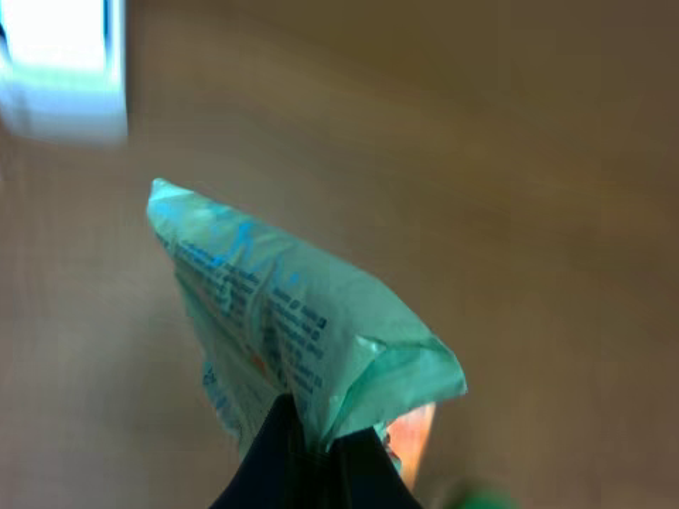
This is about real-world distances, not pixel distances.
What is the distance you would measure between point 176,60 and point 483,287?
35.9 cm

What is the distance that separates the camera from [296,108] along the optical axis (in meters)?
0.429

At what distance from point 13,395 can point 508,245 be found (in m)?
0.454

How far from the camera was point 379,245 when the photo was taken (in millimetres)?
434

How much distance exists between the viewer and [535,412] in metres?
0.460

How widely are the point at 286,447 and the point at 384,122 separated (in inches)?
16.61

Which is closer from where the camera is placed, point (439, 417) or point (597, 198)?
point (439, 417)

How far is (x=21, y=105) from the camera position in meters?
0.344

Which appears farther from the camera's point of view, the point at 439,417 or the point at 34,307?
the point at 439,417

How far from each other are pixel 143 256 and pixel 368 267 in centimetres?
19.5

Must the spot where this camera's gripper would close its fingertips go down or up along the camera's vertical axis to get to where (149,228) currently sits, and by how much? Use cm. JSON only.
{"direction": "up", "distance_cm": 5.6}

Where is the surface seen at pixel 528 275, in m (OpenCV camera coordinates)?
(0.197, 0.021, 0.484)

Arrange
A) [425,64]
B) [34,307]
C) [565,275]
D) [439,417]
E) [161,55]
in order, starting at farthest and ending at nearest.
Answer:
[565,275]
[425,64]
[439,417]
[161,55]
[34,307]

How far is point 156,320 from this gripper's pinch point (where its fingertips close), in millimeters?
301

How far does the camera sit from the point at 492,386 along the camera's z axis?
1.473 feet

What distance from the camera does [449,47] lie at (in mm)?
434

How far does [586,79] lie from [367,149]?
0.222m

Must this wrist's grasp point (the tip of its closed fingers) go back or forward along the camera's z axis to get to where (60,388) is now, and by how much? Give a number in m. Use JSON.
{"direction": "forward", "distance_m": 0.235}

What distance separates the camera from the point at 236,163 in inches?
15.82

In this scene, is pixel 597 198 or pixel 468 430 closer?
pixel 468 430

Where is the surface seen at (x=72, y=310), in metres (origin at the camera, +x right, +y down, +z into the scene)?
(-0.203, 0.042, 0.341)

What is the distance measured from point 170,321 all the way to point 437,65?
0.349 meters

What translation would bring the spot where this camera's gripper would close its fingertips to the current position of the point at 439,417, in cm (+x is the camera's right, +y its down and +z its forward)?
(9.5, 11.6, 33.0)

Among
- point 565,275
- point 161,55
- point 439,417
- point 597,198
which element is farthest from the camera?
point 597,198

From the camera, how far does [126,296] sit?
35.5 centimetres

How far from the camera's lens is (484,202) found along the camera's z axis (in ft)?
1.578

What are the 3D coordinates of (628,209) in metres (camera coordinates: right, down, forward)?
(0.342, -0.053, 0.549)
